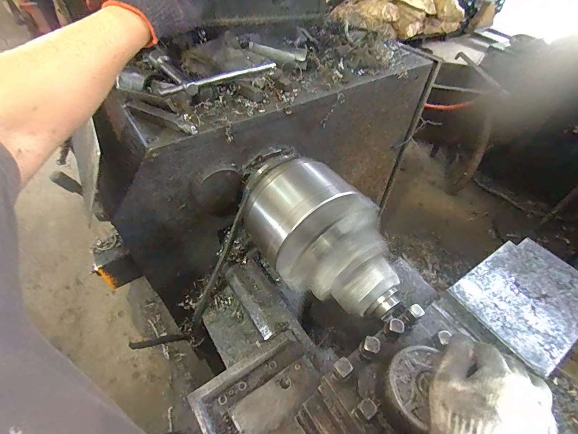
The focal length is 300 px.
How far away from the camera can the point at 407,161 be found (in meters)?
2.534

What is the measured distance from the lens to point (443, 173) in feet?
6.747

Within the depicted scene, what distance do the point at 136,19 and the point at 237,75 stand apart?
19.7 cm

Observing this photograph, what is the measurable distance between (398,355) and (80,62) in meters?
0.462

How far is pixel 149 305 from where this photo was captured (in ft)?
4.753

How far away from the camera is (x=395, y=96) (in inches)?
27.98

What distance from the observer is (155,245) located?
1.950ft

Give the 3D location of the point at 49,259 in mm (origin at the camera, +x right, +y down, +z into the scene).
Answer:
(-1271, 223, 1584)

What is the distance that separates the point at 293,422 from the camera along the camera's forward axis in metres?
0.457

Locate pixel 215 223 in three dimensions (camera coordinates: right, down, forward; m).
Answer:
(-0.155, 0.013, 0.629)

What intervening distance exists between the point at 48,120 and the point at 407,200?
2.046 metres

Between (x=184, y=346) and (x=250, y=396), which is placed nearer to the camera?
(x=250, y=396)

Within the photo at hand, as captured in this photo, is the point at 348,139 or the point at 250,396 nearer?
the point at 250,396

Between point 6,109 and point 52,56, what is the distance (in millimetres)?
72

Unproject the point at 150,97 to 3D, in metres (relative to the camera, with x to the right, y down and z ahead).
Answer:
(-0.223, -0.194, 0.484)

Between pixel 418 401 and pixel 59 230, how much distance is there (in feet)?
6.648

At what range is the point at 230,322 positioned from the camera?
2.174 ft

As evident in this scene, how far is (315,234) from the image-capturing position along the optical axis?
0.445 metres

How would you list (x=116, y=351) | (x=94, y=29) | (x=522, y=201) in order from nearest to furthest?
(x=94, y=29)
(x=116, y=351)
(x=522, y=201)

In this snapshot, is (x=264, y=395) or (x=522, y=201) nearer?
(x=264, y=395)

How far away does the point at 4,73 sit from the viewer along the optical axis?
0.878 ft

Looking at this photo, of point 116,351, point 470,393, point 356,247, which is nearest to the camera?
point 470,393

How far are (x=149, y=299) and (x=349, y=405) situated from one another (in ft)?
4.506
